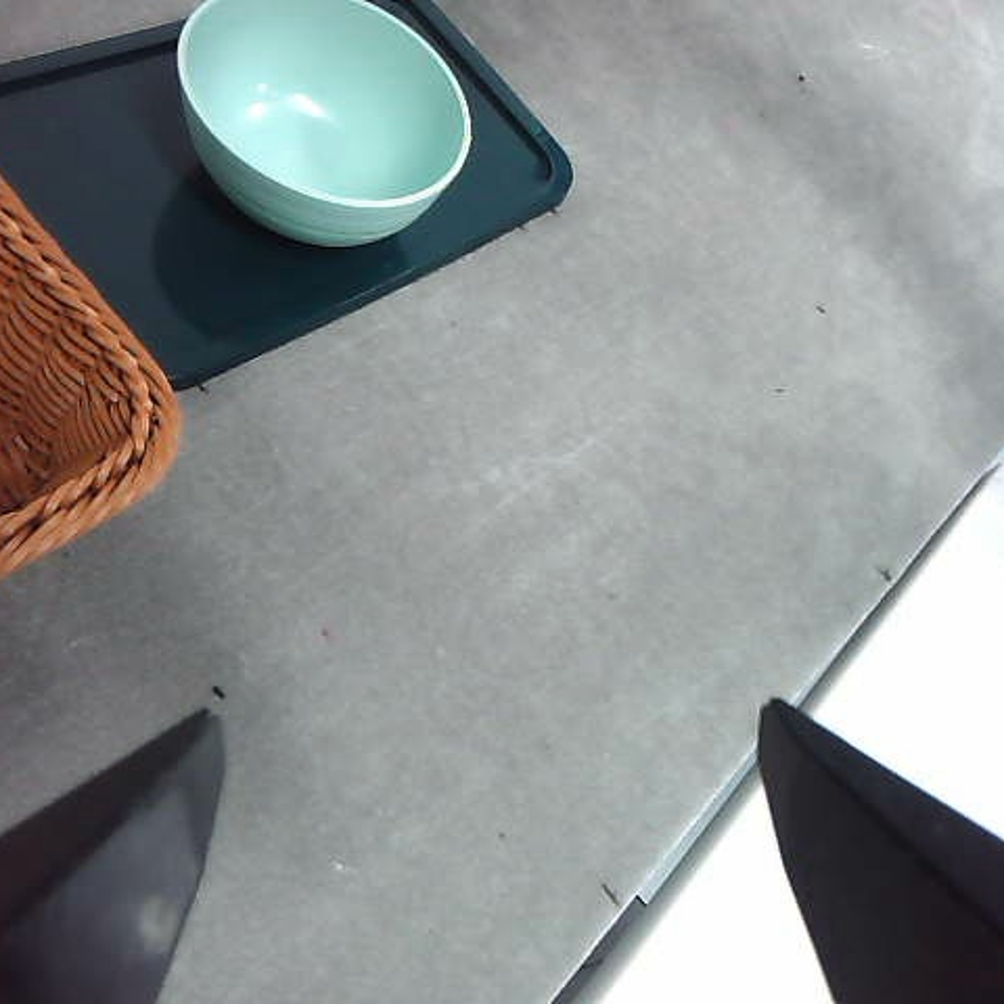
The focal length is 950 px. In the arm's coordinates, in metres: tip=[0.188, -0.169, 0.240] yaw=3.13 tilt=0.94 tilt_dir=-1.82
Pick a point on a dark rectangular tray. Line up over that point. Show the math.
Dark rectangular tray: at (82, 126)
Spot straight below the gripper: (284, 942)
Offset right in the image ≈ -0.124 m
Offset up in the image ≈ 0.311 m
Image right, in the arm's axes = (cos(yaw), sin(yaw)) = (cos(3.13), sin(3.13)) = (-1.000, 0.012)
Image up, in the arm's axes = (-sin(yaw), cos(yaw)) = (-0.012, -1.000)
Move = offset right × image right + offset up × image up = -0.124 × (-1.000, 0.012) + 0.311 × (-0.012, -1.000) = (0.120, -0.312) m
New position = tip + move = (0.188, -0.169) + (0.120, -0.312) = (0.308, -0.481) m
Length of the move = √(0.120² + (-0.312)²) = 0.334 m
Already lined up (within 0.02 m)? 0.334 ≥ 0.02, so no
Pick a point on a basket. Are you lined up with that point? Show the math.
Basket: at (57, 413)
Spot straight below the gripper: (284, 942)
Offset right in the image ≈ -0.099 m
Offset up in the image ≈ 0.154 m
Image right, in the arm's axes = (cos(yaw), sin(yaw)) = (cos(3.13), sin(3.13)) = (-1.000, 0.012)
Image up, in the arm's axes = (-sin(yaw), cos(yaw)) = (-0.012, -1.000)
Move = offset right × image right + offset up × image up = -0.099 × (-1.000, 0.012) + 0.154 × (-0.012, -1.000) = (0.097, -0.155) m
New position = tip + move = (0.188, -0.169) + (0.097, -0.155) = (0.285, -0.324) m
Length of the move = √(0.097² + (-0.155)²) = 0.183 m
Lined up (within 0.02 m)? 0.183 ≥ 0.02, so no
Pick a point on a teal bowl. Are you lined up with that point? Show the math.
Teal bowl: at (327, 116)
Spot straight below the gripper: (284, 942)
Offset right in the image ≈ -0.024 m (measured parallel to the ground, though from here the point appears right of the landing spot)
Offset up in the image ≈ 0.353 m
Image right, in the arm's axes = (cos(yaw), sin(yaw)) = (cos(3.13), sin(3.13)) = (-1.000, 0.012)
Image up, in the arm's axes = (-sin(yaw), cos(yaw)) = (-0.012, -1.000)
Move = offset right × image right + offset up × image up = -0.024 × (-1.000, 0.012) + 0.353 × (-0.012, -1.000) = (0.020, -0.353) m
New position = tip + move = (0.188, -0.169) + (0.020, -0.353) = (0.208, -0.522) m
Length of the move = √(0.020² + (-0.353)²) = 0.354 m
Lined up (within 0.02 m)? 0.354 ≥ 0.02, so no
